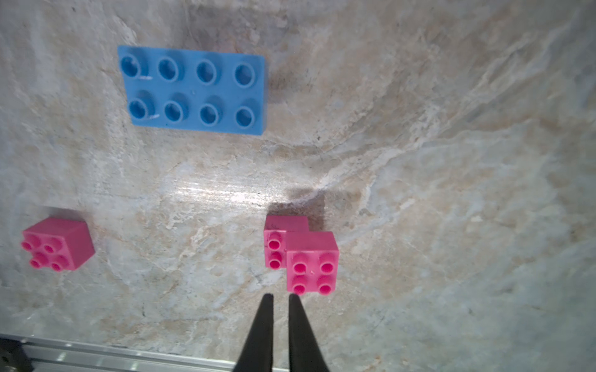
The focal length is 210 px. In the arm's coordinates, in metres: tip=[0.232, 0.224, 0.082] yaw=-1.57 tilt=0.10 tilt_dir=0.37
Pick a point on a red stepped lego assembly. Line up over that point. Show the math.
Red stepped lego assembly: pixel (303, 251)
Where the gripper would land: (288, 257)
Offset right in the image ~ 0.009 m
Offset up in the image ~ 0.004 m
Image right, in the arm's axes = (cos(yaw), sin(yaw)) = (cos(-1.57), sin(-1.57)) = (0.001, -1.000)
Image up, in the arm's axes = (-sin(yaw), cos(yaw)) = (1.000, 0.001)
Move = offset right * image right + offset up * image up = 0.009 * (0.001, -1.000) + 0.004 * (1.000, 0.001) = (0.004, -0.009) m
Goal = tip + move = (0.232, 0.224) + (0.004, -0.009) = (0.236, 0.215) m
Length of the move = sqrt(0.004**2 + (-0.009)**2) = 0.010 m
Lined up before the move (within 0.02 m)? 0.010 < 0.02, so yes
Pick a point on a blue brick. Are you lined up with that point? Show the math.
Blue brick: pixel (189, 89)
Where the gripper would land: (288, 257)
Offset right in the image ~ -0.046 m
Offset up in the image ~ 0.085 m
Image right, in the arm's axes = (cos(yaw), sin(yaw)) = (cos(-1.57), sin(-1.57)) = (0.001, -1.000)
Image up, in the arm's axes = (-sin(yaw), cos(yaw)) = (1.000, 0.001)
Move = offset right * image right + offset up * image up = -0.046 * (0.001, -1.000) + 0.085 * (1.000, 0.001) = (0.085, 0.046) m
Goal = tip + move = (0.232, 0.224) + (0.085, 0.046) = (0.317, 0.270) m
Length of the move = sqrt(0.085**2 + 0.046**2) = 0.097 m
Lined up (within 0.02 m)? 0.097 >= 0.02, so no
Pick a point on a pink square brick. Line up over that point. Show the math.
Pink square brick: pixel (59, 244)
Where the gripper would land: (288, 257)
Offset right in the image ~ -0.171 m
Offset up in the image ~ -0.013 m (measured parallel to the ground, though from here the point appears above the landing spot)
Image right, in the arm's axes = (cos(yaw), sin(yaw)) = (cos(-1.57), sin(-1.57)) = (0.001, -1.000)
Image up, in the arm's axes = (-sin(yaw), cos(yaw)) = (1.000, 0.001)
Move = offset right * image right + offset up * image up = -0.171 * (0.001, -1.000) + (-0.013) * (1.000, 0.001) = (-0.013, 0.171) m
Goal = tip + move = (0.232, 0.224) + (-0.013, 0.171) = (0.219, 0.395) m
Length of the move = sqrt((-0.013)**2 + 0.171**2) = 0.171 m
Lined up before the move (within 0.02 m)? 0.171 >= 0.02, so no
